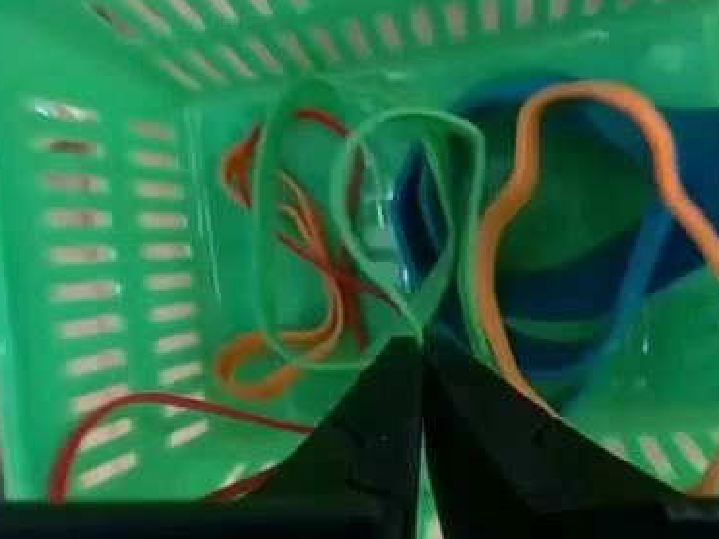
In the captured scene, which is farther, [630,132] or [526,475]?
[630,132]

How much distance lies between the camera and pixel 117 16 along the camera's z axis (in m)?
0.118

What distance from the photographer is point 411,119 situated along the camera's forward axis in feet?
0.442

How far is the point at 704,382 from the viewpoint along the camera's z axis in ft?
0.440

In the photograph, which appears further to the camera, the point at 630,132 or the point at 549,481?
the point at 630,132

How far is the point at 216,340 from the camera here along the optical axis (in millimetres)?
156

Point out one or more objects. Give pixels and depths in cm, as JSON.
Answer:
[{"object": "green basket", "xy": [64, 173], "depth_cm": 12.2}]

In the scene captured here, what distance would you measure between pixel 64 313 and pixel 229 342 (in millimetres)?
45

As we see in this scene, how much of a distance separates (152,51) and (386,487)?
0.356 ft

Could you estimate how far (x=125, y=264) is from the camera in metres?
0.134

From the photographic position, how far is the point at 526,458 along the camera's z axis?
0.066 metres

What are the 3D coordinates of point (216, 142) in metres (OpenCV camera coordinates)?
(-0.035, -0.031, 0.156)

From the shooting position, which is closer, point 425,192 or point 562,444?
point 562,444

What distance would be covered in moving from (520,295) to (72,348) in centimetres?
8.9

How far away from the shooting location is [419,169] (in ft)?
0.427

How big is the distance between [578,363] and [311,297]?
62mm

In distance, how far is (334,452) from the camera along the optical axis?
0.218 ft

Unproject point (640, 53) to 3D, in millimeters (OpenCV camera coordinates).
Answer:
(61, -47, 135)
